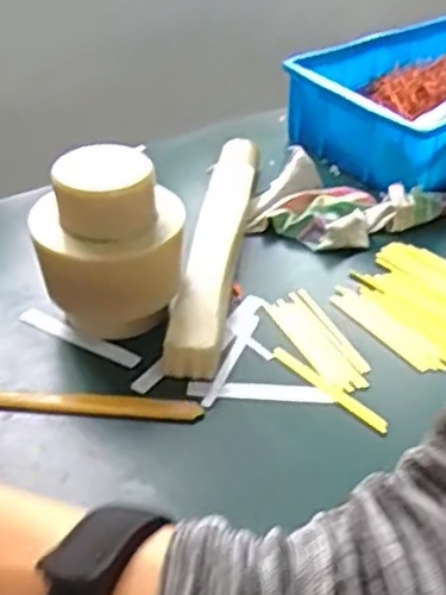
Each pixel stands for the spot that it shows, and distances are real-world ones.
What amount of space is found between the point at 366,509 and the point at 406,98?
0.70 metres

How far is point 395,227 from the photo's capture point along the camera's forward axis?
0.75 metres

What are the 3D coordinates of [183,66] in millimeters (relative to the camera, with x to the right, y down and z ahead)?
(-81, -483, 1734)

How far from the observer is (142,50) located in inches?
66.16

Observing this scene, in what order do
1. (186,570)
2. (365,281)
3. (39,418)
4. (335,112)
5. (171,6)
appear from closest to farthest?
1. (186,570)
2. (39,418)
3. (365,281)
4. (335,112)
5. (171,6)

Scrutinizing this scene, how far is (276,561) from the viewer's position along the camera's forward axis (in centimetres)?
24.0

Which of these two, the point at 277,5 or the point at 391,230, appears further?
the point at 277,5

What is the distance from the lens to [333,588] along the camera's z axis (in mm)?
227

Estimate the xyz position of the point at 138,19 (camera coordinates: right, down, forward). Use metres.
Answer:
(-0.163, -0.538, 1.619)

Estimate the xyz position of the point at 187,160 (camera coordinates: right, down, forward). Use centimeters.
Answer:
(-4.1, -15.8, 94.8)

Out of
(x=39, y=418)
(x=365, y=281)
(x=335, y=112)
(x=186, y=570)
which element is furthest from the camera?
(x=335, y=112)

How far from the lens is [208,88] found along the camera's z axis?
1.80m

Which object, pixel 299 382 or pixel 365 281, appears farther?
pixel 365 281

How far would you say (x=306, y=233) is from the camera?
2.422 ft

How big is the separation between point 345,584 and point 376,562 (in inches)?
0.54

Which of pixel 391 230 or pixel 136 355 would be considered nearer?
pixel 136 355

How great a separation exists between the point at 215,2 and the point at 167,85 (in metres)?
0.20

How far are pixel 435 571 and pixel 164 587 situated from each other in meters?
0.08

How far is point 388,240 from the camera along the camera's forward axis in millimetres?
749

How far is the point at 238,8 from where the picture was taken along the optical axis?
5.507ft

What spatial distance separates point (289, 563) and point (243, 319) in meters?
0.41

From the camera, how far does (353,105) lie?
0.81 m

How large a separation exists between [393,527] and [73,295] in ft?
1.25
